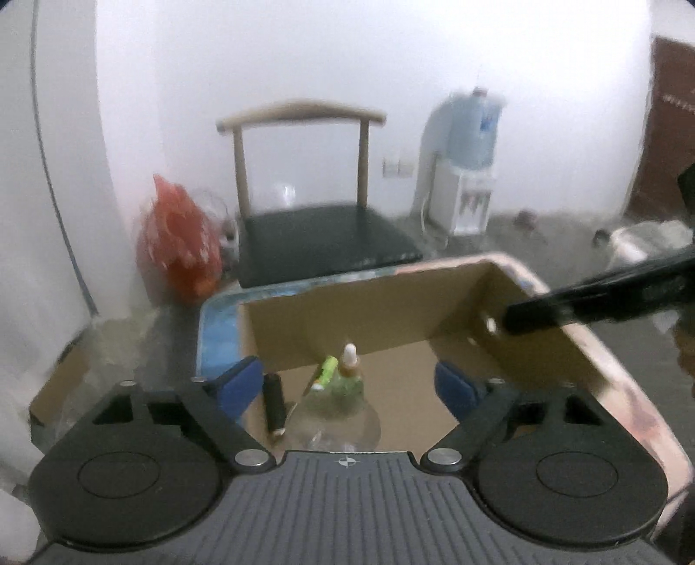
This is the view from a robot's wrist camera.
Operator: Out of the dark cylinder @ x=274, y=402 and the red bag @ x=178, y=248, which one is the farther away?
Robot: The red bag
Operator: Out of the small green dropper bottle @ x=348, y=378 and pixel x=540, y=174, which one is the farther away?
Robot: Pixel x=540, y=174
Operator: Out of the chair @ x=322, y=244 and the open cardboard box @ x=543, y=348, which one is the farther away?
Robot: The chair
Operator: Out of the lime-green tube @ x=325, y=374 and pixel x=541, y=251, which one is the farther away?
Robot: Pixel x=541, y=251
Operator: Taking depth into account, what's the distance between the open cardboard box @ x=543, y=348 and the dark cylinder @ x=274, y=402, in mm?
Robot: 292 mm
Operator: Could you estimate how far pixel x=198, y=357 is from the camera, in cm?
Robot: 38.1 cm
